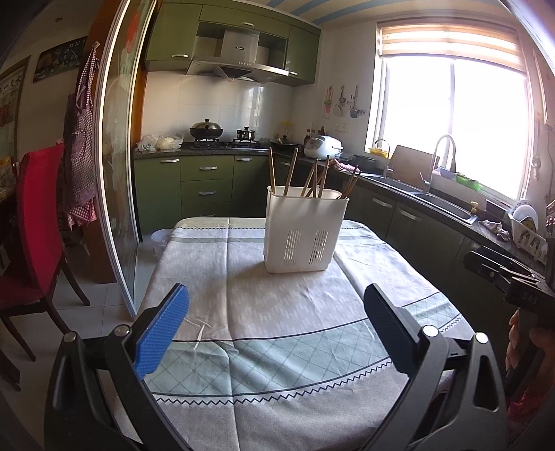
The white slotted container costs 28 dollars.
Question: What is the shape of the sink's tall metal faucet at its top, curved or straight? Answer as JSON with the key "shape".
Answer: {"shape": "curved"}

Question: Tell me how far into the scene the white holder near <304, 228> sits, measured from the camera. I need it in centimeters. No need to be exact. Spell it out.
Answer: Thirty-seven centimetres.

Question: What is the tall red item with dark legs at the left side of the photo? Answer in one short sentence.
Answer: It is a chair.

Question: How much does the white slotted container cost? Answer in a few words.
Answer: 28 dollars

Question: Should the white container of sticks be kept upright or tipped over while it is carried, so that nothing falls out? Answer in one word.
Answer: Upright

